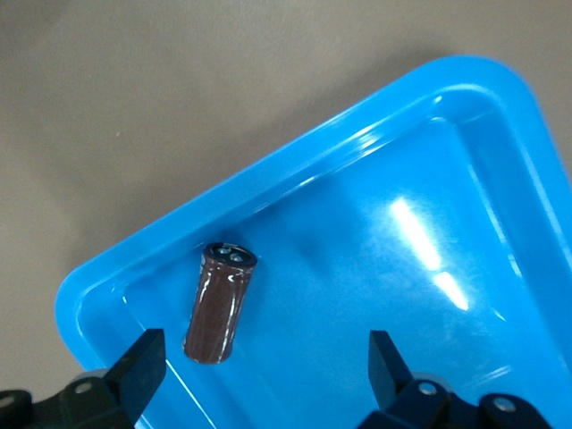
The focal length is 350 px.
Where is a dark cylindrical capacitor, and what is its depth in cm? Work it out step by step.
Position in the image: (227, 267)
Edge pixels: (199, 362), (233, 245)
Size in pixels = √((233 - 199)² + (362 - 245)²) = 122 px
Actual size ≈ 6.5 cm
Distance = focal length · actual size / size in pixels = 350 · 6.5 / 122 = 18.6 cm
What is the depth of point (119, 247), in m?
0.17
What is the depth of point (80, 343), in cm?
18.8
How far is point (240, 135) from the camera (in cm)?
18.4
